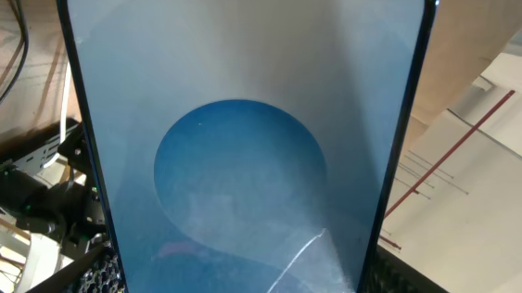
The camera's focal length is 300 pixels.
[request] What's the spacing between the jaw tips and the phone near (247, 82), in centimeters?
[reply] 6 centimeters.
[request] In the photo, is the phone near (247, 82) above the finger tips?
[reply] Yes.
